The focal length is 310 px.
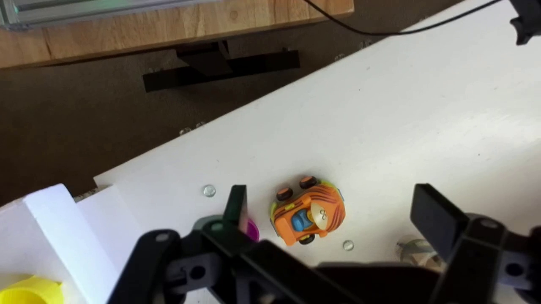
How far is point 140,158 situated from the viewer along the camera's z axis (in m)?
0.496

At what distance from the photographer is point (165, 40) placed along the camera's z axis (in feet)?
1.658

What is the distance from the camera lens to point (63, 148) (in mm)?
1307

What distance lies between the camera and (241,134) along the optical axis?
49.5cm

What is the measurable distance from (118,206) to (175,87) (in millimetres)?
870

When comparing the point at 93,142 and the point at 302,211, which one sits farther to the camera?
the point at 93,142

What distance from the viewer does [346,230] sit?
1.717ft

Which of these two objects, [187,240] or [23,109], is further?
[23,109]

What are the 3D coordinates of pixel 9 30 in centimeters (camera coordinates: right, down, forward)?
(-40.8, -19.1, 48.0)

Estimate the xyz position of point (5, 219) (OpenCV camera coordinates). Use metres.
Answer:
(-0.274, 0.067, 0.319)

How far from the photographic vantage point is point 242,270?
0.301 ft

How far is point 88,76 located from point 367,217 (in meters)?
1.248

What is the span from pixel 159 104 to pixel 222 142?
35.44 inches

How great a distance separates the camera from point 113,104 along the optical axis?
1.283 meters

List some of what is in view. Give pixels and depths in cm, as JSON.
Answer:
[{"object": "orange toy car", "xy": [311, 215], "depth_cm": 45.3}]

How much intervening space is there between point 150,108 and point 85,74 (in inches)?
11.39

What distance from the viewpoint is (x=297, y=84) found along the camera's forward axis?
487 mm
